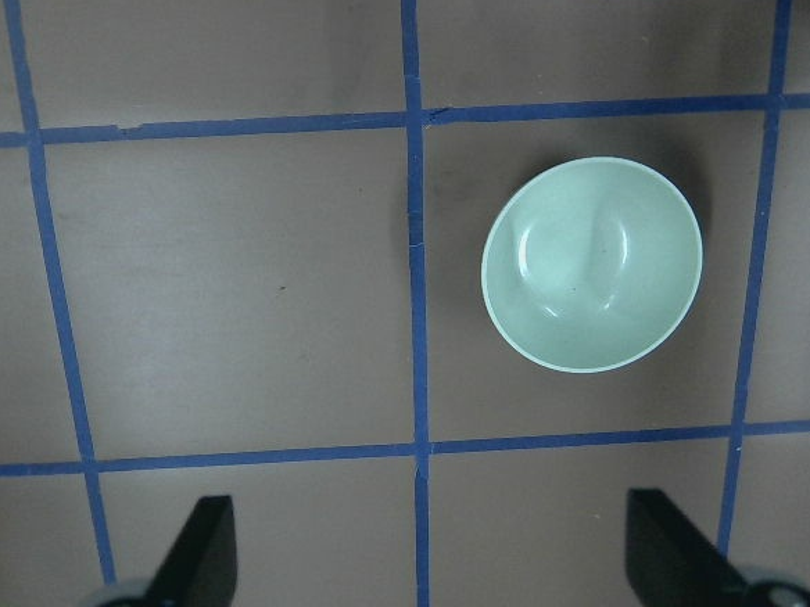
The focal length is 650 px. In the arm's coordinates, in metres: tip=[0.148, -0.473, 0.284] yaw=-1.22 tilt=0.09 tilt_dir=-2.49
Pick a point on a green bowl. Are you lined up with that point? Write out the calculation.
Green bowl: pixel (592, 261)
Going straight down, the gripper lands at: (385, 277)
Gap right in the image ~ 0.141 m
Gap up in the image ~ 0.008 m
Image right, in the arm's axes = (cos(yaw), sin(yaw)) = (cos(-1.22), sin(-1.22)) = (0.344, -0.939)
Image up, in the arm's axes = (-sin(yaw), cos(yaw)) = (0.939, 0.344)
Move = gap right * image right + gap up * image up = 0.141 * (0.344, -0.939) + 0.008 * (0.939, 0.344) = (0.056, -0.130) m
Goal = tip + move = (0.148, -0.473) + (0.056, -0.130) = (0.204, -0.603) m
Length of the move = sqrt(0.056**2 + (-0.130)**2) = 0.142 m
Lined up (within 0.02 m)? 0.142 >= 0.02, so no
